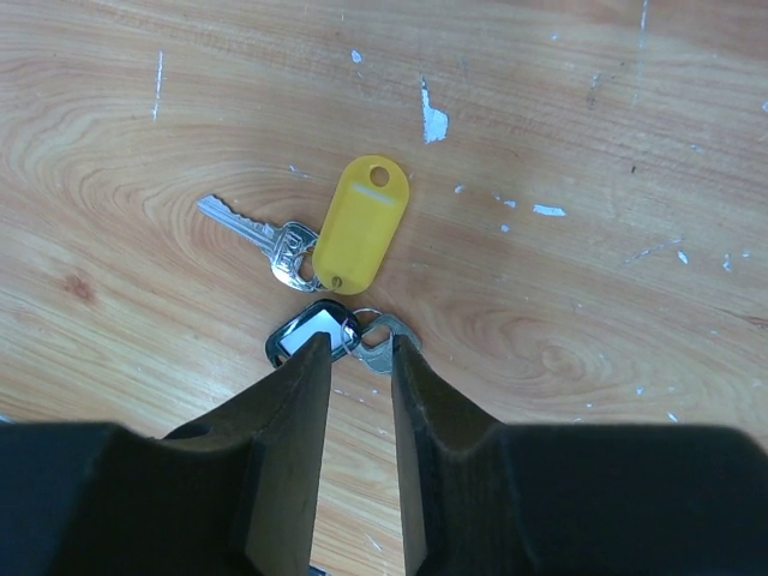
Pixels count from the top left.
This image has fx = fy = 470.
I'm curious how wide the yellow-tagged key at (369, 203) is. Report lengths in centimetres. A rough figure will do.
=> 2
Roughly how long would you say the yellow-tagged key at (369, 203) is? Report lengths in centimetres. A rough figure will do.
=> 5
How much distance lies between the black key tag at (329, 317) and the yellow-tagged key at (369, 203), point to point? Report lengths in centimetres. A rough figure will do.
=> 4
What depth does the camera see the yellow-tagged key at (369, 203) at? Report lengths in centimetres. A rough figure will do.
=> 14
